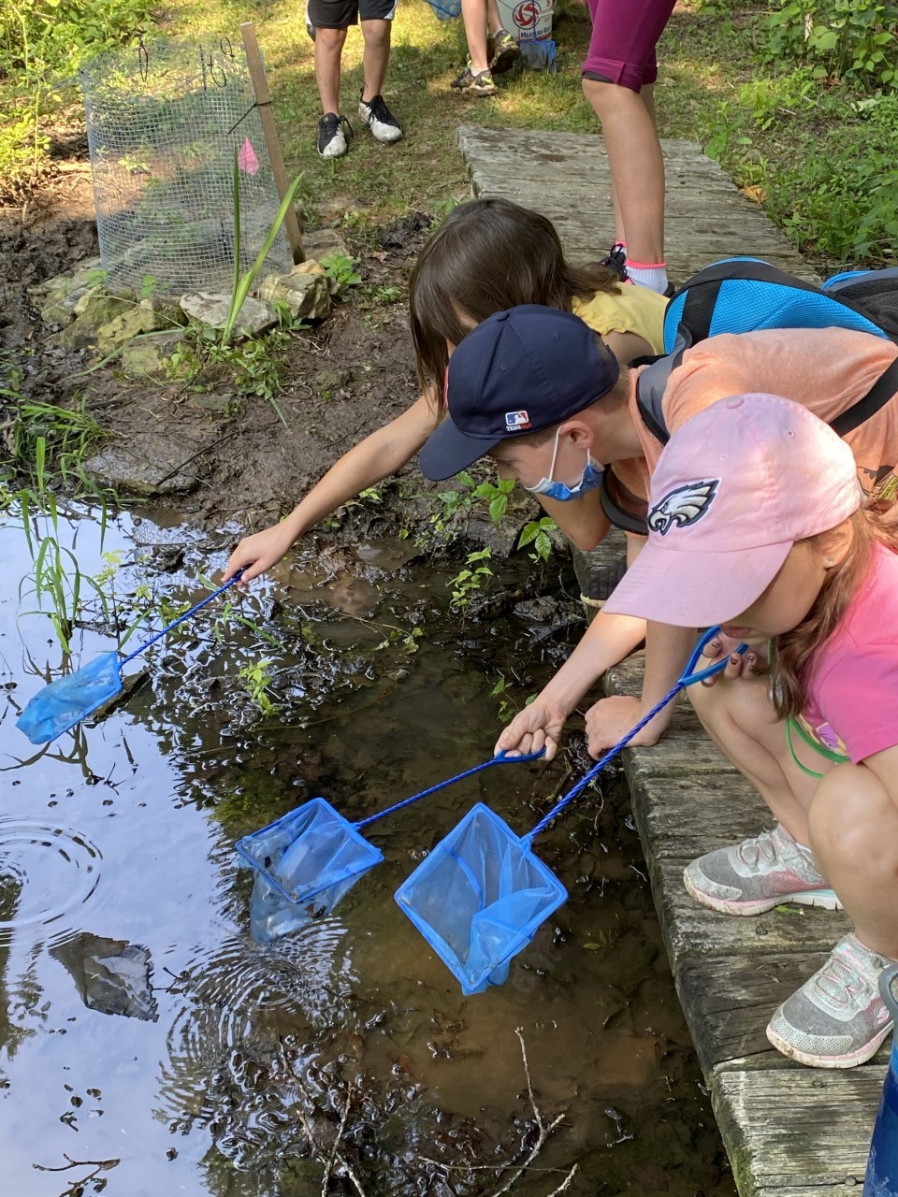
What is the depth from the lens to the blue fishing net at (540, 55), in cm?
715.2
